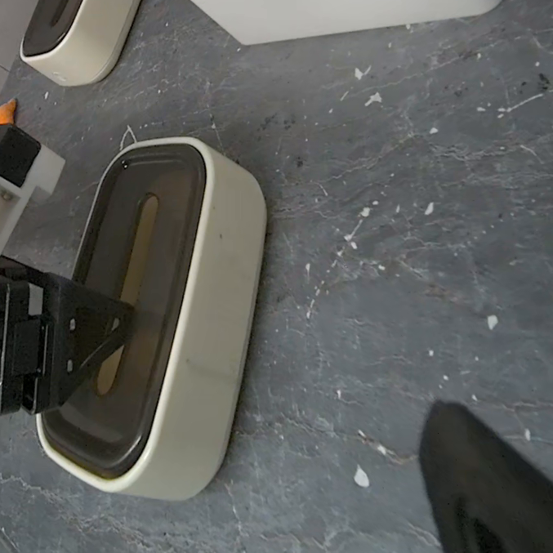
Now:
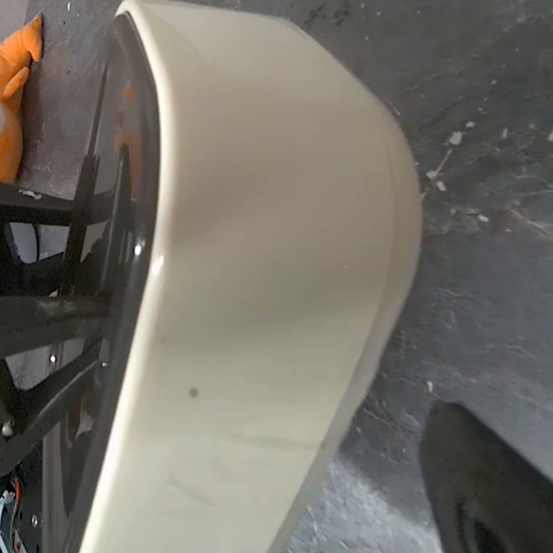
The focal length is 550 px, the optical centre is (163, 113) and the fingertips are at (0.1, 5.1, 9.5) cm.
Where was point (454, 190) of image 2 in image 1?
[363, 248]
